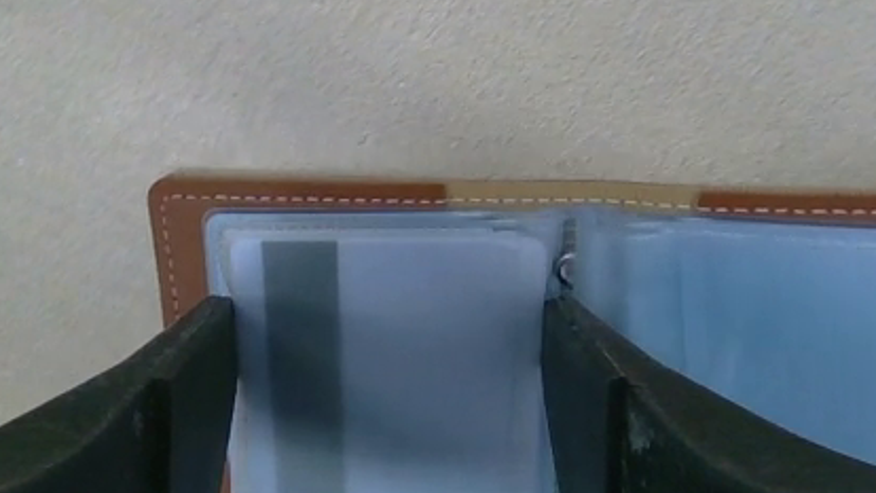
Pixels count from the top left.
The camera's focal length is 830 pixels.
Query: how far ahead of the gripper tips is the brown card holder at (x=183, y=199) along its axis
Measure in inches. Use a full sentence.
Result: The forward offset of the brown card holder at (x=183, y=199) from the gripper's fingertips along the gripper's pointing direction is 0.9 inches.
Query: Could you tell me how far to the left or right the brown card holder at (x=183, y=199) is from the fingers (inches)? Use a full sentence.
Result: Taken left-right from the claw, the brown card holder at (x=183, y=199) is located 1.6 inches left.
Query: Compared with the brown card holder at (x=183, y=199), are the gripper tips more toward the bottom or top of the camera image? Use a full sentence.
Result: The gripper tips are nearer the bottom of the camera image than the brown card holder at (x=183, y=199).
